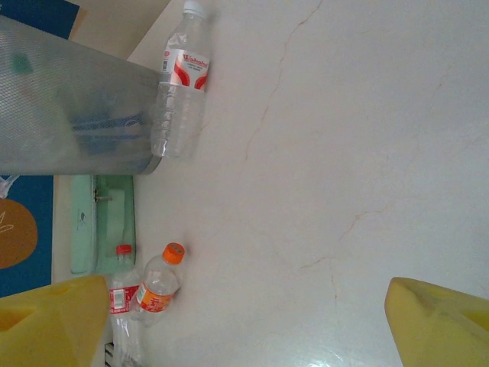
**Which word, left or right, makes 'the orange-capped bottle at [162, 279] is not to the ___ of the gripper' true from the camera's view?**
Right

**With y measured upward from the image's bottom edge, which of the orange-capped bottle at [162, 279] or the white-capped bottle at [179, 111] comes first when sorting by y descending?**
The white-capped bottle

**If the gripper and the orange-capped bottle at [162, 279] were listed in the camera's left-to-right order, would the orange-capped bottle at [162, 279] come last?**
No

